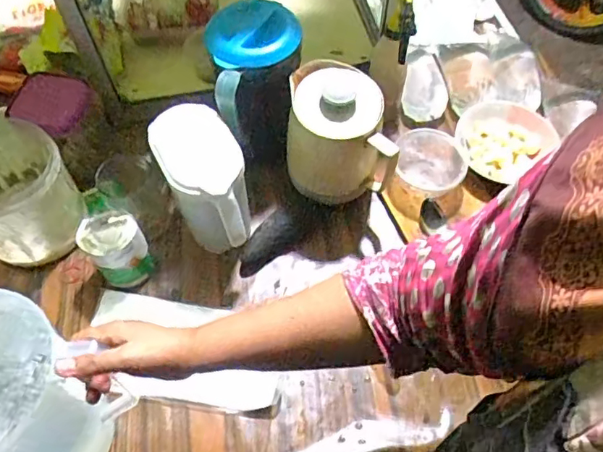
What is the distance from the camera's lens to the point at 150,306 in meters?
0.778

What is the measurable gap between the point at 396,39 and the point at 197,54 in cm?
33.1

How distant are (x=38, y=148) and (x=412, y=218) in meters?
0.553

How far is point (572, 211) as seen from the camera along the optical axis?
9.34 inches

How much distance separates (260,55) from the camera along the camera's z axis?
2.166 ft

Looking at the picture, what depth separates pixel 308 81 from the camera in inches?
27.24

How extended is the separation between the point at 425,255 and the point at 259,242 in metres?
0.407

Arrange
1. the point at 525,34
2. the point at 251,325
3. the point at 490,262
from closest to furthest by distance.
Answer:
the point at 490,262 < the point at 251,325 < the point at 525,34

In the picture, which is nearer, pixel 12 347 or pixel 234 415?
pixel 12 347

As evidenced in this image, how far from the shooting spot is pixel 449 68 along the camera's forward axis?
91.8 cm

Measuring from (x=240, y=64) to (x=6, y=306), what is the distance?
374 millimetres

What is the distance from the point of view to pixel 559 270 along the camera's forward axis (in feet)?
0.827

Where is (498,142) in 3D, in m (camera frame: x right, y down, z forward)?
(0.312, -0.132, 0.832)

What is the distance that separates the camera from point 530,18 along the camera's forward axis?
70.93 inches

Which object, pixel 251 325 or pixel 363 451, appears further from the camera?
pixel 363 451

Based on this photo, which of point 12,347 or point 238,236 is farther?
point 238,236

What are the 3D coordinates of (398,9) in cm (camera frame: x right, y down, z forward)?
(14.1, -31.5, 76.0)

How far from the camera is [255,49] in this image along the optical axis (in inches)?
25.92

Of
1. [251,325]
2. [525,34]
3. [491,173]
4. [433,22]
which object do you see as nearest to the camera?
[251,325]

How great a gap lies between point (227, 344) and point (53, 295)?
40.5 centimetres

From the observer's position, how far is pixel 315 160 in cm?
75.2

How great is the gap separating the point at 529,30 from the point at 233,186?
5.280 feet

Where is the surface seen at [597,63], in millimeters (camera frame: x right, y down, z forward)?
(1049, -577, 1838)
